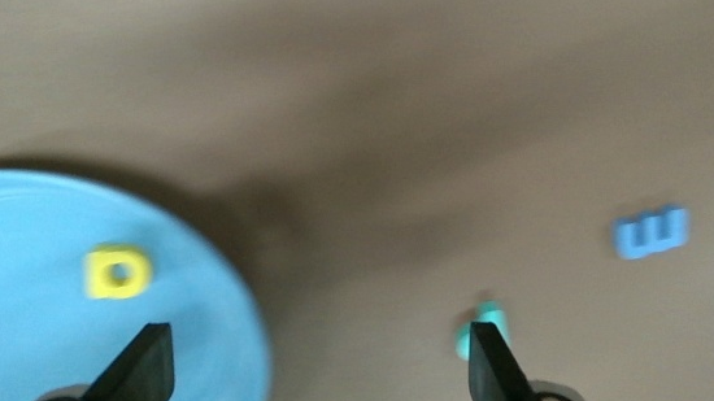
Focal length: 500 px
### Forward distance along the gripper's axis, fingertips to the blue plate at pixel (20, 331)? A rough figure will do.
Along the tool axis, the blue plate sits beyond the tool tip by 6 centimeters.

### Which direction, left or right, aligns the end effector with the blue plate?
With the gripper as reference, the blue plate sits to the left.

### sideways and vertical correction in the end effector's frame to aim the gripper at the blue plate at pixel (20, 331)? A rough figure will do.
To line the gripper up with the blue plate at pixel (20, 331) in its own frame, it should move 14 centimeters left and 3 centimeters down.

